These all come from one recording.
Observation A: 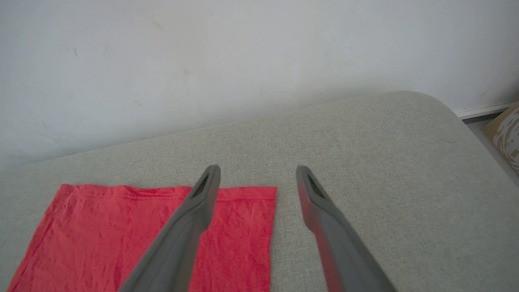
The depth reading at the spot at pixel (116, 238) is 25.2cm.
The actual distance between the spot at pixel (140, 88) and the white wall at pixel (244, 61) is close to 21.0cm.
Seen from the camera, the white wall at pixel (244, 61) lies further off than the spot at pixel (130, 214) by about 10.0cm.
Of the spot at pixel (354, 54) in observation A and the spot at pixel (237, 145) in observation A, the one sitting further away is the spot at pixel (354, 54) in observation A.
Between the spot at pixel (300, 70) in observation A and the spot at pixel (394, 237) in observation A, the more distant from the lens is the spot at pixel (300, 70) in observation A.
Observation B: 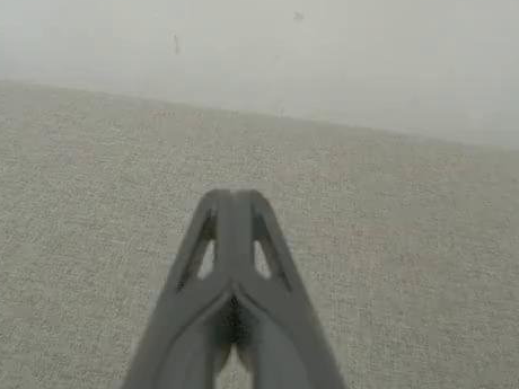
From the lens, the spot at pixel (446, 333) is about 29.6cm away.
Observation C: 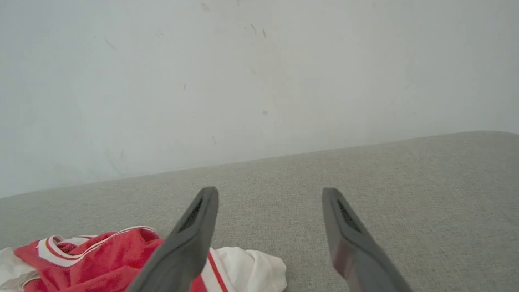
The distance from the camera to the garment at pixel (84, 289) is 19.3cm.
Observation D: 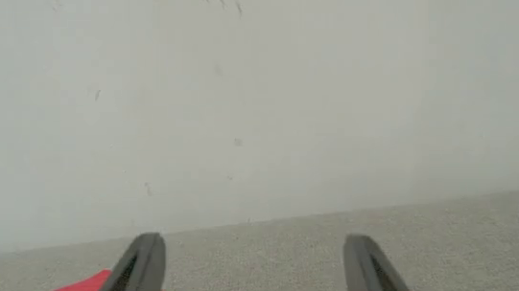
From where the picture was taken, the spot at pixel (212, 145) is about 58.5cm away.
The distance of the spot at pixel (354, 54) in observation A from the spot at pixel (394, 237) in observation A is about 32.9cm.
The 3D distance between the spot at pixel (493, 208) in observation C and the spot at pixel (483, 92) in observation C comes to 39.0cm.
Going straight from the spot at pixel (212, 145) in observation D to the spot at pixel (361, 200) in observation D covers 20.5cm.
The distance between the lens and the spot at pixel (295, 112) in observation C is 58.8cm.
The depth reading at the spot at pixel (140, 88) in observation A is 38.9cm.
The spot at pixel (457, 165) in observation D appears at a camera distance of 59.3cm.
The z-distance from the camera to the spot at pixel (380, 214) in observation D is 44.7cm.
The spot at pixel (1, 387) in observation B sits 24.0cm from the camera.
